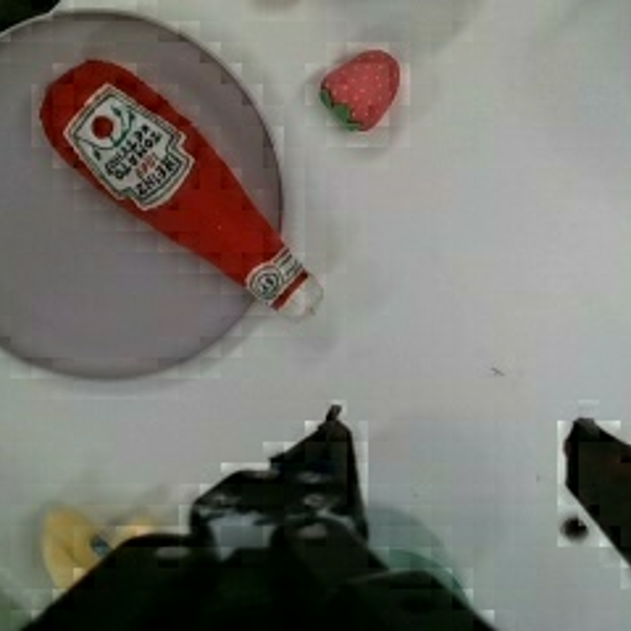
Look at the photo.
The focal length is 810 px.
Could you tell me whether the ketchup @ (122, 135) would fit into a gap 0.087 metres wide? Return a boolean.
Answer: True
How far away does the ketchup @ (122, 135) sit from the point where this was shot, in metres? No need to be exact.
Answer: Roughly 0.49 metres
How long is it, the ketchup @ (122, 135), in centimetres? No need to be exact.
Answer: Roughly 21 centimetres
